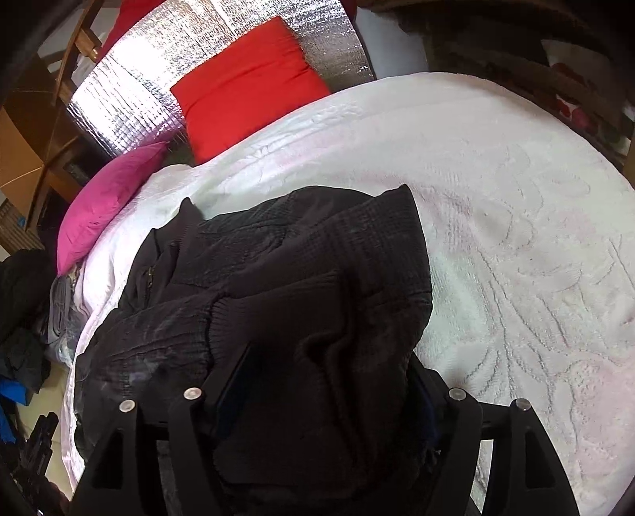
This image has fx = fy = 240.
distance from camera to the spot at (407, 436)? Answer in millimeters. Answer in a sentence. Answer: From the lens, the spot at (407, 436) is about 78 mm away.
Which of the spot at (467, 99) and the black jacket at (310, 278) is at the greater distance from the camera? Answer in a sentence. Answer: Ranking the spot at (467, 99) and the black jacket at (310, 278) by depth, the farther comes out as the spot at (467, 99).
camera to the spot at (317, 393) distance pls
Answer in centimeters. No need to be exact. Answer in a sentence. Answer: Seen from the camera, the spot at (317, 393) lies at a depth of 9 cm.
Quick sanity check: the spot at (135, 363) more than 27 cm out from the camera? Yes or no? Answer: no
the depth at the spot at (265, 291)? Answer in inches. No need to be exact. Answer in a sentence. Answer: Relative to the camera, the spot at (265, 291) sits at a depth of 5 in.
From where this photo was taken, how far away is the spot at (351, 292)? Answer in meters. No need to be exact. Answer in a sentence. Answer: Seen from the camera, the spot at (351, 292) lies at a depth of 0.11 m.
